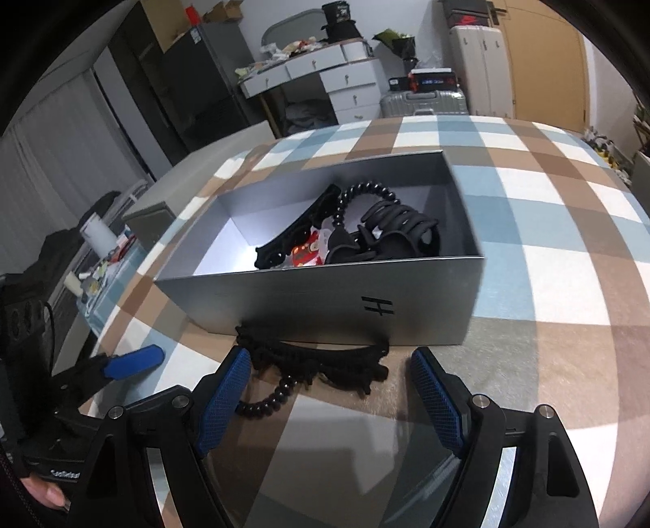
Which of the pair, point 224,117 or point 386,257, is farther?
point 224,117

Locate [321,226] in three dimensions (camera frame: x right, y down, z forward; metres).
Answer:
(-0.007, -0.037, 0.164)

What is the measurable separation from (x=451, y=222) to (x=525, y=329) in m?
0.074

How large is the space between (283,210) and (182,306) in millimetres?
106

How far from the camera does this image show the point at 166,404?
6.4 centimetres

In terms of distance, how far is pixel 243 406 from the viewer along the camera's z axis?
0.124m

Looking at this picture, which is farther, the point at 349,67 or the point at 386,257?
the point at 349,67

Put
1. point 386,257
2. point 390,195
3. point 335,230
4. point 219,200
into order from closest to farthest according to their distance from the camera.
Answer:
1. point 386,257
2. point 335,230
3. point 390,195
4. point 219,200

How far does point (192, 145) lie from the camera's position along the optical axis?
188.5 centimetres

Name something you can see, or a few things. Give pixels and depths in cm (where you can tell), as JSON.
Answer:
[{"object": "black bead bracelet", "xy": [264, 402]}, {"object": "grey open box", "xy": [325, 305], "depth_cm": 10.9}]

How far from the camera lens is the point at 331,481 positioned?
9.1 centimetres

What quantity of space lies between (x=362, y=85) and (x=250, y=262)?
5.094ft

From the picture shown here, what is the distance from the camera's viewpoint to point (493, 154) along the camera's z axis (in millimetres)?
224

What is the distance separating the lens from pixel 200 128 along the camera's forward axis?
169.4 cm

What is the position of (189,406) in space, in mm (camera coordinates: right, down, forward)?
(-48, 42, 66)

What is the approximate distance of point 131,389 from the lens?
0.163 meters

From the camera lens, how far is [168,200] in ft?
1.213

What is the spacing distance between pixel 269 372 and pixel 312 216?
104mm
